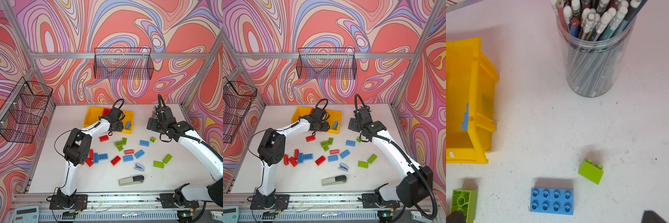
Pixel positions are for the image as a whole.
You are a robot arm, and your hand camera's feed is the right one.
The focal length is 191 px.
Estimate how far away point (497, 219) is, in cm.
30.5
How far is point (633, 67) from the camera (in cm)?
32.6
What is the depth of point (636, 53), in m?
0.33
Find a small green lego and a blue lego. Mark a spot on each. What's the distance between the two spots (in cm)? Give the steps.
Small green lego: pixel (590, 173), depth ≈ 26.8 cm
Blue lego: pixel (551, 200), depth ≈ 28.0 cm
Difference across the image ≈ 6.9 cm
Depth difference = 28.0 - 26.8 = 1.2 cm
Total distance = √(difference across the image² + depth difference²) = √(6.9² + 1.2²) = 7.0 cm
